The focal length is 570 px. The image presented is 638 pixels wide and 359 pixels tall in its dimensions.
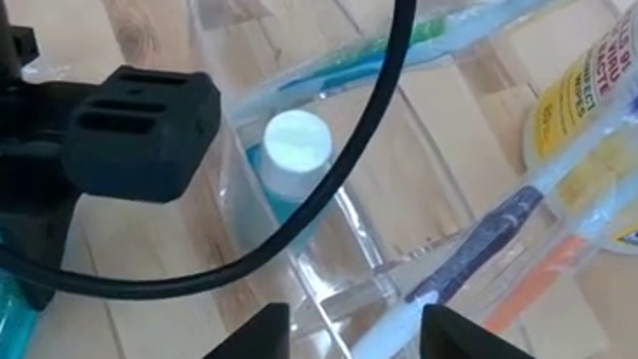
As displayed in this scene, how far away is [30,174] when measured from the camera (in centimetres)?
18.6

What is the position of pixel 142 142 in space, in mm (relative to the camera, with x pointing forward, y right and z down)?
(159, -49, -10)

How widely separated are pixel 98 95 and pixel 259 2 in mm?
169

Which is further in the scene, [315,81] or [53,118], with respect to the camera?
[315,81]

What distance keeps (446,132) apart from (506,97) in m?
0.047

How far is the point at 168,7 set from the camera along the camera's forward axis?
0.310 metres

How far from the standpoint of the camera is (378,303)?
264 mm

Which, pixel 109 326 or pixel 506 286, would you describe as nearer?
pixel 506 286

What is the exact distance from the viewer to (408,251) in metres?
0.280

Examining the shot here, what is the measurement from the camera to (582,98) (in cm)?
27.6

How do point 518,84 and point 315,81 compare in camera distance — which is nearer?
point 315,81

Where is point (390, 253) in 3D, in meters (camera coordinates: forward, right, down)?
(0.277, 0.035, 0.036)

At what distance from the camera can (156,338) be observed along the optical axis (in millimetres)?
238

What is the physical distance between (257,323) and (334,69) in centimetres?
13.7

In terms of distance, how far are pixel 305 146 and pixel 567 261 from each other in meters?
0.099

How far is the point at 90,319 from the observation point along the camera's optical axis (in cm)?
23.6

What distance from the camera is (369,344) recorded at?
0.220m
